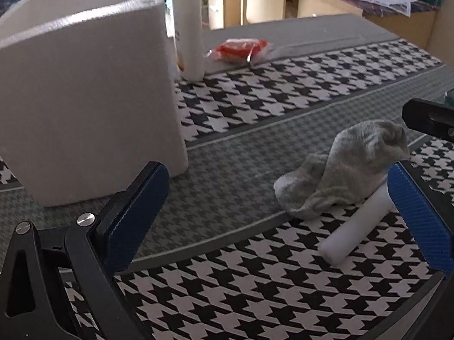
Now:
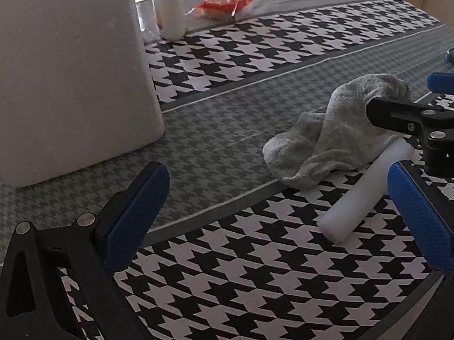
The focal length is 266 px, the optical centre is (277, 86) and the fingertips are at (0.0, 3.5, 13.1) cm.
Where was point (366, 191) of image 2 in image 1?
[360, 222]
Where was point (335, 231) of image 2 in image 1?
[332, 255]
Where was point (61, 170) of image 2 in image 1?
[92, 193]
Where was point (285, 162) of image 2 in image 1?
[293, 197]
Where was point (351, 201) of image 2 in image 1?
[347, 230]
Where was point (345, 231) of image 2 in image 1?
[341, 255]
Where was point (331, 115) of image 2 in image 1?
[333, 158]
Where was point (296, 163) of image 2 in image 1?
[302, 197]
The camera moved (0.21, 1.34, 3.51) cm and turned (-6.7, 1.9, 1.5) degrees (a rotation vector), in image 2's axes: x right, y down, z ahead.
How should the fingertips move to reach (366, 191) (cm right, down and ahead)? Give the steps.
In image 1: (360, 222)
Lens distortion: too large to triangulate
Estimated depth ~ 16.6 cm
Right of the camera ~ 6.1 cm
Down from the camera ~ 7.3 cm
Offset = (right, down, depth) - fingertips = (6.1, 7.3, 16.6) - (0.0, 3.5, 13.1) = (6.1, 3.8, 3.5) cm
Would the fingertips close on that exact spot? no
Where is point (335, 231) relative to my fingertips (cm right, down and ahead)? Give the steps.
In image 1: (332, 255)
Lens distortion: too large to triangulate
Estimated depth ~ 14.4 cm
Right of the camera ~ 3.6 cm
Down from the camera ~ 9.0 cm
Offset = (right, down, depth) - fingertips = (3.6, 9.0, 14.4) - (0.0, 3.5, 13.1) = (3.6, 5.5, 1.3) cm
Would the fingertips close on that exact spot? no
